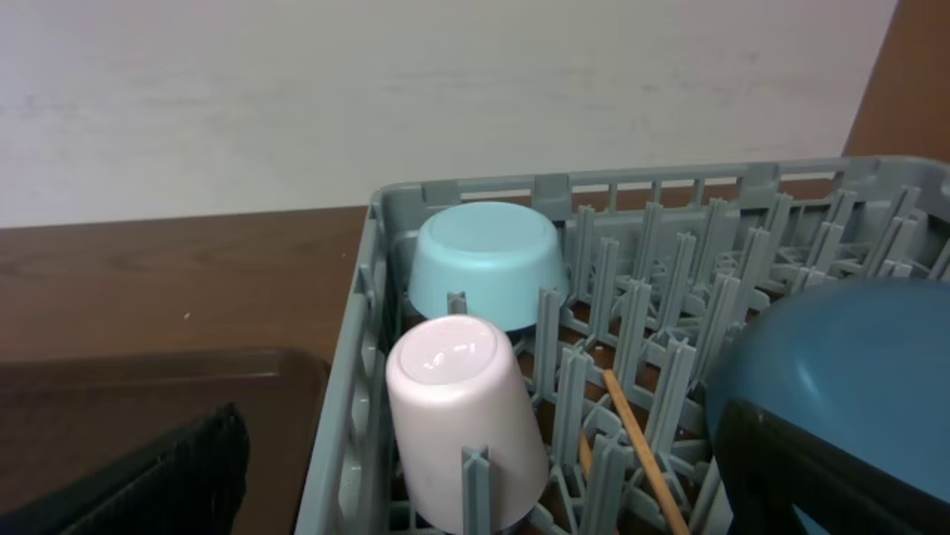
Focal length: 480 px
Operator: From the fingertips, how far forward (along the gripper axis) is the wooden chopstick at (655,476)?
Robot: About 110 mm.
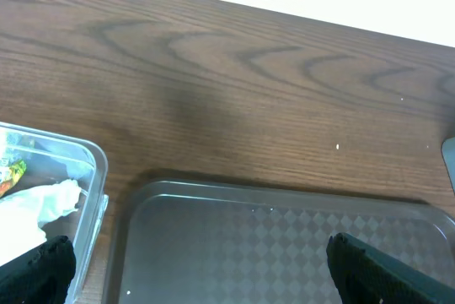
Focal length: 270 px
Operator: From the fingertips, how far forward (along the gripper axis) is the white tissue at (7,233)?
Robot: About 103 mm.
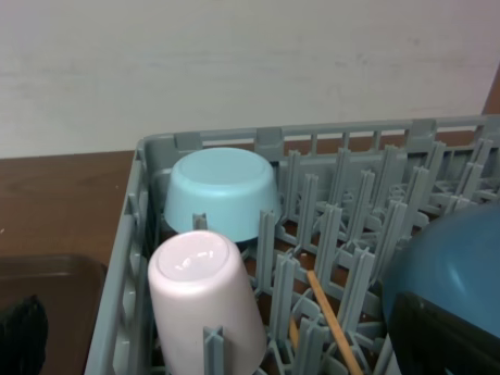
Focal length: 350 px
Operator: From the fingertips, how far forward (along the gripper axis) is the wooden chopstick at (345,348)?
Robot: About 110 mm.
